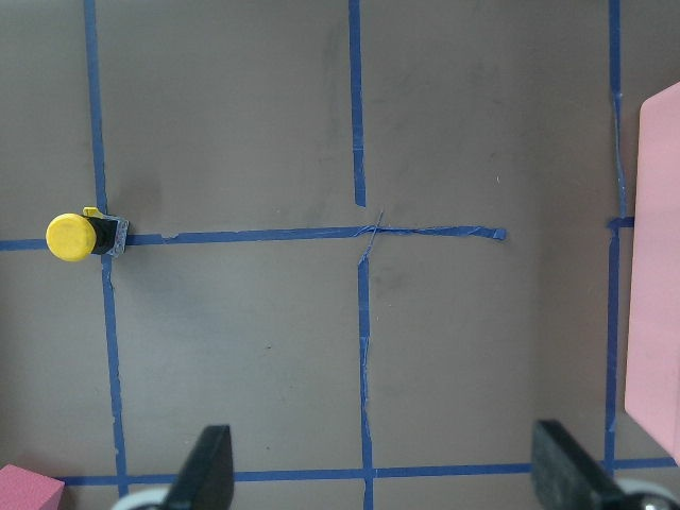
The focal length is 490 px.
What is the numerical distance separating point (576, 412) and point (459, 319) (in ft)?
0.48

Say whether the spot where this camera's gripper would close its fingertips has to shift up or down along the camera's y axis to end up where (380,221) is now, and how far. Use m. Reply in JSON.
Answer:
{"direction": "up", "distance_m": 0.091}

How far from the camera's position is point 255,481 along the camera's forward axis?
0.48m

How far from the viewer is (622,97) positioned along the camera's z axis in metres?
0.45

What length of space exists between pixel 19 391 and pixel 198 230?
240mm

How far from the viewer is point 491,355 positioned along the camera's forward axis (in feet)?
1.54

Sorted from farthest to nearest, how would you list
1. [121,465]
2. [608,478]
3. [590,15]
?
1. [121,465]
2. [590,15]
3. [608,478]

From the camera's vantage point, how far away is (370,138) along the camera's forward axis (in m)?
0.45

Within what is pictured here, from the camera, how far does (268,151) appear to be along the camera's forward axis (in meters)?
0.46

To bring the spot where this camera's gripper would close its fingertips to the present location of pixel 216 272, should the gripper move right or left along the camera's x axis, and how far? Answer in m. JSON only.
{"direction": "left", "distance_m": 0.131}

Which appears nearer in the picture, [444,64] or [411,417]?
[444,64]

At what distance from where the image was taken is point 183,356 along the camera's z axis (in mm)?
475

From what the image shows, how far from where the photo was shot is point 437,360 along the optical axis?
0.47m

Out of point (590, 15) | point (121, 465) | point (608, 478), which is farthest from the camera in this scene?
point (121, 465)

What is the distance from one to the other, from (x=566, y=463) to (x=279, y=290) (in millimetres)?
364

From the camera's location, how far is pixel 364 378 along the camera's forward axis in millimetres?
474

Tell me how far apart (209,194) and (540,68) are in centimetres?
32.3

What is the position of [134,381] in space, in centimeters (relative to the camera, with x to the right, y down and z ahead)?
(-20.1, 12.1, 47.8)

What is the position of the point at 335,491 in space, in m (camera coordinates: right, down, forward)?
(-0.006, 0.231, 0.485)

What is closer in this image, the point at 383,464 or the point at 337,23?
the point at 337,23

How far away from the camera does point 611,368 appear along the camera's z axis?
0.47m

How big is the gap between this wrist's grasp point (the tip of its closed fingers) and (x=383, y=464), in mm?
354

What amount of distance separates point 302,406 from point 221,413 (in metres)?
0.08

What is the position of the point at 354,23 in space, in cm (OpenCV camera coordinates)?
(1.2, -21.0, 44.4)

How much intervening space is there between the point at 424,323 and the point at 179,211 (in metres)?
0.25

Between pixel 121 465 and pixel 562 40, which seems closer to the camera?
pixel 562 40

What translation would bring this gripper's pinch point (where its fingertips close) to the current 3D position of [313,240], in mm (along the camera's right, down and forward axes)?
(-38, -73, 302)
